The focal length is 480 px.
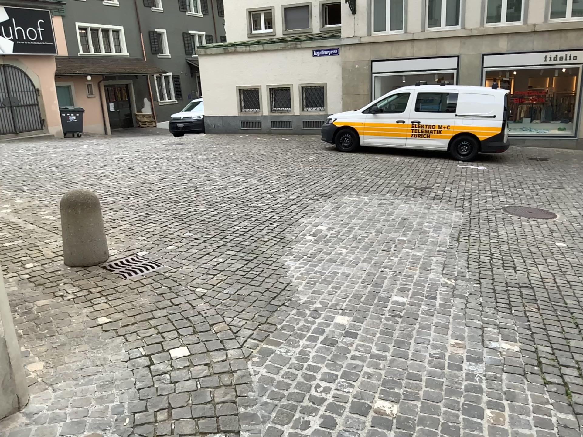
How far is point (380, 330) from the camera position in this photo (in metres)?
3.33

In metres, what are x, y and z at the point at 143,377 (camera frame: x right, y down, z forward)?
(-0.79, 0.88, 2.68)

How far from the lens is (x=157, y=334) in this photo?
3.17 m

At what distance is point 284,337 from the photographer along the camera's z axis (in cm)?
317

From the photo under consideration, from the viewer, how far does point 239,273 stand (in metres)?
4.27

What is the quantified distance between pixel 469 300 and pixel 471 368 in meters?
1.11

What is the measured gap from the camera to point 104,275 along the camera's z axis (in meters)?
4.16

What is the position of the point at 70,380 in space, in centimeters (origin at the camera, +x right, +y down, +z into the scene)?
(-118, 88, 264)

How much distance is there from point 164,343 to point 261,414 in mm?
933

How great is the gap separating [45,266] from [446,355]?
137 inches

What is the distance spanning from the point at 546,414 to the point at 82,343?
269 centimetres

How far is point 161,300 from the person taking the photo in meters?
3.68

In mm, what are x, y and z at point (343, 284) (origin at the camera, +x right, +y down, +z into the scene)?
(485, 556, 4098)

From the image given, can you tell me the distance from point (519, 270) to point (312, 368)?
279cm

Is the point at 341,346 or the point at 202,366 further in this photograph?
the point at 341,346

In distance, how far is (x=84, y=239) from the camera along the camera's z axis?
4.42m

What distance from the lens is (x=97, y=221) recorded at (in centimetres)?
447

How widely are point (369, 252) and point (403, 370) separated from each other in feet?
7.23

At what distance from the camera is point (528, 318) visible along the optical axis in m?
3.61
